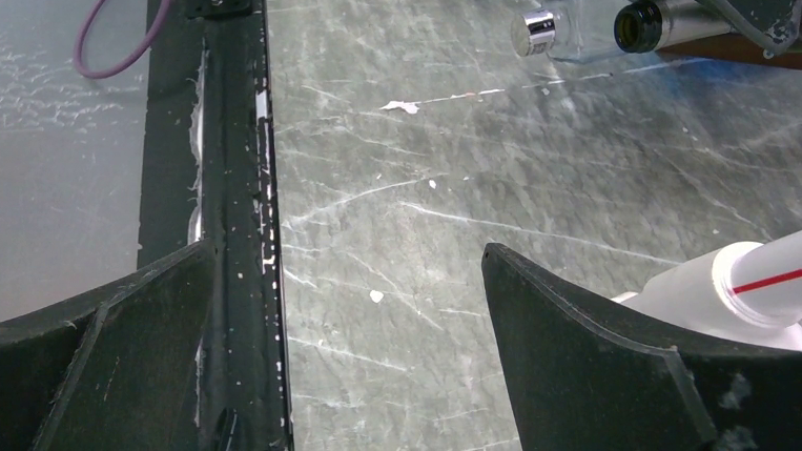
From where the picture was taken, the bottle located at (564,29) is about 35cm away.
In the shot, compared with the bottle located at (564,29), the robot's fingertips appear lower.
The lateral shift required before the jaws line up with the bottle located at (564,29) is 16cm right.
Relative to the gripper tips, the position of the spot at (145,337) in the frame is lower.
